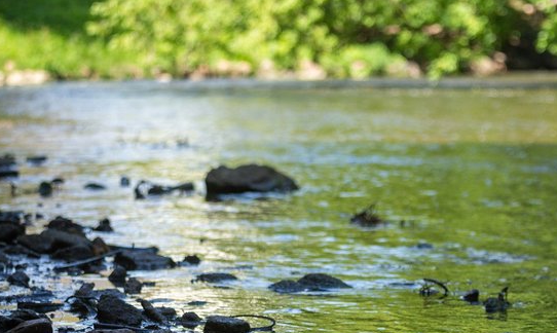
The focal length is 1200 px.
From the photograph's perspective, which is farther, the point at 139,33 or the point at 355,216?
the point at 139,33

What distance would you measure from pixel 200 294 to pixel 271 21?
24078mm

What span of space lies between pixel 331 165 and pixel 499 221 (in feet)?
14.4

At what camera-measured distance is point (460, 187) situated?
12353 mm

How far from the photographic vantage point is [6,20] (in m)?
38.5

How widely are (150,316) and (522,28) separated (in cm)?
2887

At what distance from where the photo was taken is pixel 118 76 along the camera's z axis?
36.1 m

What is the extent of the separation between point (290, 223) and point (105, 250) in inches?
87.1

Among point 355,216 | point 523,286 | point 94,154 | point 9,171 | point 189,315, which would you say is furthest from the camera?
point 94,154

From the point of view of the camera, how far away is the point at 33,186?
40.4 feet

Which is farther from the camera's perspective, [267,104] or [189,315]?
[267,104]

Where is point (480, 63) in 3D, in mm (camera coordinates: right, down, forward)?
(6525, -3346, 38650)

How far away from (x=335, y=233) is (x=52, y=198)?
3.19 m

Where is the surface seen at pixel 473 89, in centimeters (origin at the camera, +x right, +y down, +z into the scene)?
(475, -188, 2918)

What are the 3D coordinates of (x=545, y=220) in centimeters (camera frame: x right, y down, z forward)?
(227, 46, 1012)

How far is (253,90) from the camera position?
1161 inches

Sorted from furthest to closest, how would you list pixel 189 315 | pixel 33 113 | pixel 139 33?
pixel 139 33 > pixel 33 113 > pixel 189 315

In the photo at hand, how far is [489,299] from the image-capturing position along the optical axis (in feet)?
22.1

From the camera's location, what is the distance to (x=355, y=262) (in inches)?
324

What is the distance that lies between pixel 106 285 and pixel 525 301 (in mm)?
2495

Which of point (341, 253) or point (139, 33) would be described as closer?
point (341, 253)

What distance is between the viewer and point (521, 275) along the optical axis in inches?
304

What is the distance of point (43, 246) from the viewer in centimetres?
821
